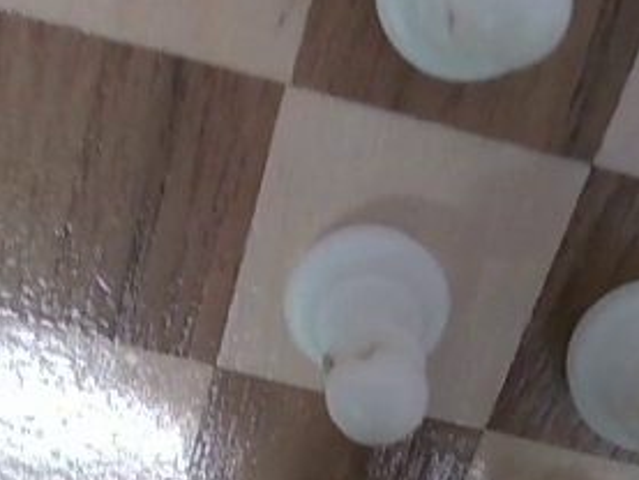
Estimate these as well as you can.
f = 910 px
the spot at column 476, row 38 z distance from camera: 61 millimetres
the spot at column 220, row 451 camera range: 99 millimetres
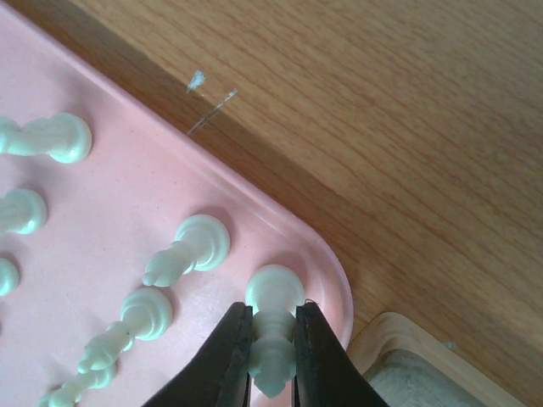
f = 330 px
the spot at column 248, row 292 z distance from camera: 113 millimetres
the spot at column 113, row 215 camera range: 124 millimetres
